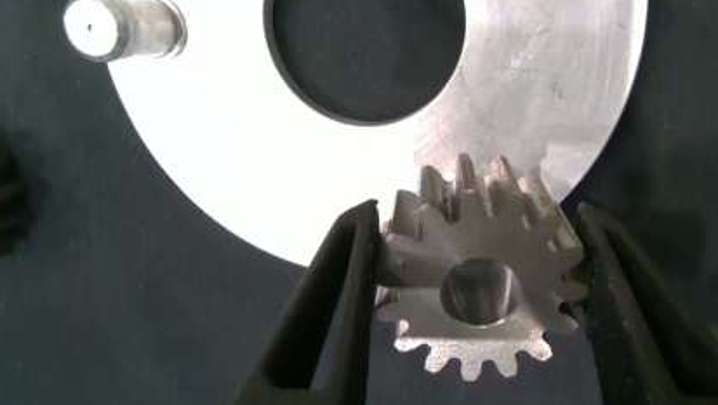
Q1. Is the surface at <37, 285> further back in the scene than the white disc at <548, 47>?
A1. yes

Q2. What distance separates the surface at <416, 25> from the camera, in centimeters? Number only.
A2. 15

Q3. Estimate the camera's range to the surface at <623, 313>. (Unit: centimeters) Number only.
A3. 8

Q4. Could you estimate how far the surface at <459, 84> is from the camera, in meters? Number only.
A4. 0.15

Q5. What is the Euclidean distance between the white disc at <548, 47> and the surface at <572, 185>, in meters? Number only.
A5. 0.04

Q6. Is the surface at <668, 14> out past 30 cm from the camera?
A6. no

